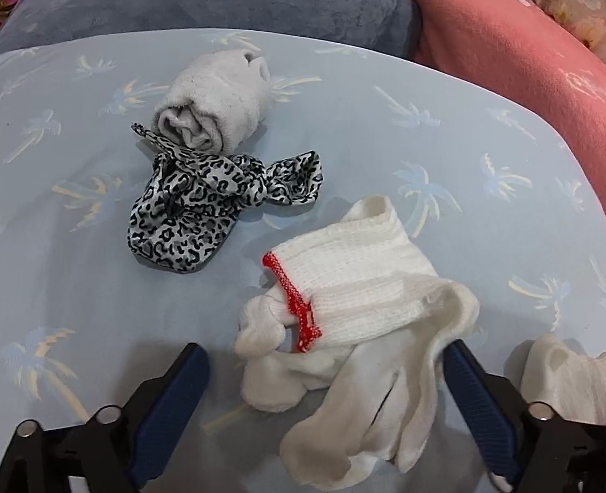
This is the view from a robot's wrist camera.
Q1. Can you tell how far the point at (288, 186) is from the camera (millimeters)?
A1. approx. 145 mm

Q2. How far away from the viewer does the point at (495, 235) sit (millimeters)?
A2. approx. 168 mm

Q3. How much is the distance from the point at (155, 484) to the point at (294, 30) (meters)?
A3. approx. 0.518 m

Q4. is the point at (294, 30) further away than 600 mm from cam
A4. no

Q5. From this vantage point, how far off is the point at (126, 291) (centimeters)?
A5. approx. 12.1 cm

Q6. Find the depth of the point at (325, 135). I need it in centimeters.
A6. approx. 18.2 cm

